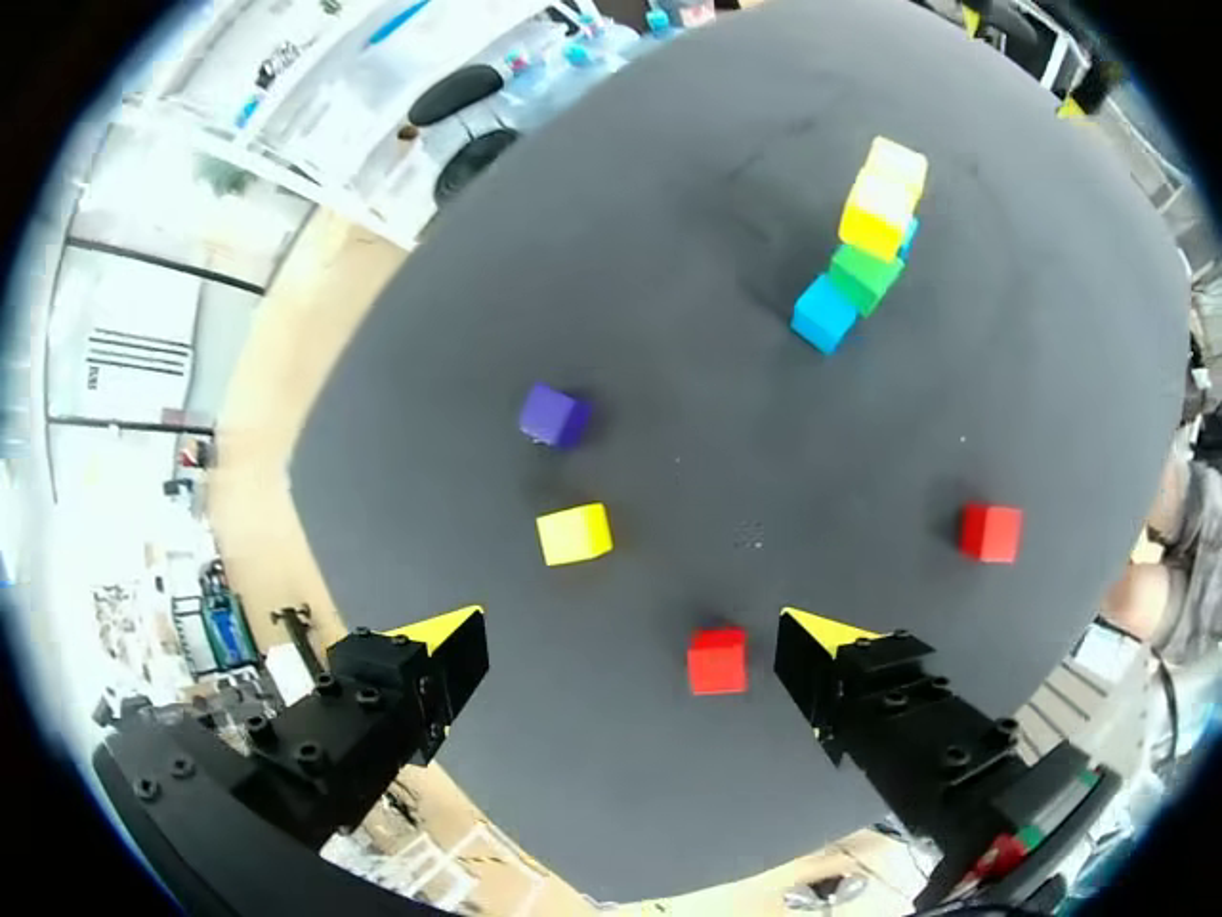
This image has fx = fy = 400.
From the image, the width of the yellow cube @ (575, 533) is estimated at 4.3 cm.
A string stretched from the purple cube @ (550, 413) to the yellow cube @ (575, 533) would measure 7.3 cm.
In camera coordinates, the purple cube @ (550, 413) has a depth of 23.7 cm.
